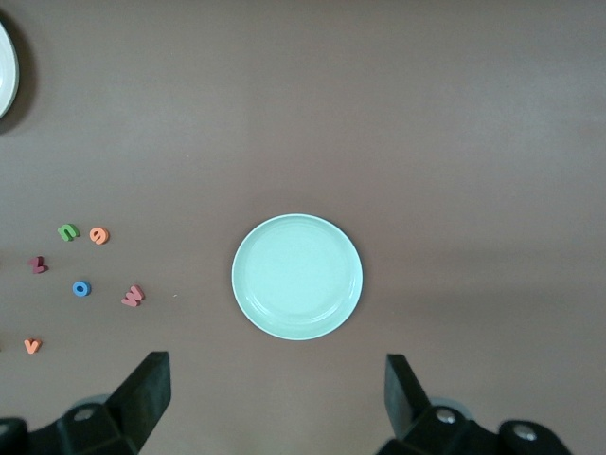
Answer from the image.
What about the pale mint-green round plate seen at column 297, row 265, within 31 centimeters of the jaw tips? Yes or no?
no
